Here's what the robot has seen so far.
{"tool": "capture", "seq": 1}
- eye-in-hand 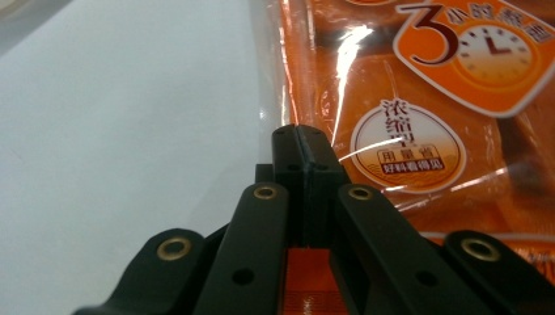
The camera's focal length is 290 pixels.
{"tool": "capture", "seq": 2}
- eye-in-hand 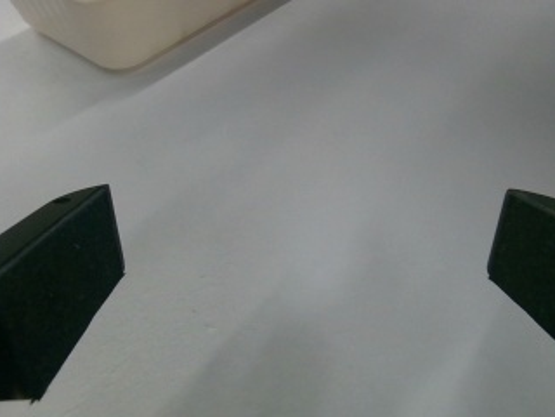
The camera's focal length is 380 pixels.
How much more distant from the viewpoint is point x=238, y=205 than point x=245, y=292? 1 in.
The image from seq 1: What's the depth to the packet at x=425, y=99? 4 in.
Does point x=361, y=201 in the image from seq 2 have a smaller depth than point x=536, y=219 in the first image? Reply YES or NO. NO.
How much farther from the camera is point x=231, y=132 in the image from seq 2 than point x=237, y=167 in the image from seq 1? 4 in.
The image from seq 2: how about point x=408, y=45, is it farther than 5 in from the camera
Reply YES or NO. YES.
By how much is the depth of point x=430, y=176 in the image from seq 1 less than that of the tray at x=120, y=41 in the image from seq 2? 6 in.
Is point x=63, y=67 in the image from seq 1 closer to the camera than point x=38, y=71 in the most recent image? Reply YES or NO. YES.
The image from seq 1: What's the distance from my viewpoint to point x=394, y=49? 4 in.
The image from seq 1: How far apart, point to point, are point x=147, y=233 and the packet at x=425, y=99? 4 in.
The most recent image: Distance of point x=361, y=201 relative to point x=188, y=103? 5 in.
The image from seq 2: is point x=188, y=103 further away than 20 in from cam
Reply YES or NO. NO.
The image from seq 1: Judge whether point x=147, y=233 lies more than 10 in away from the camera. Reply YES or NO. NO.
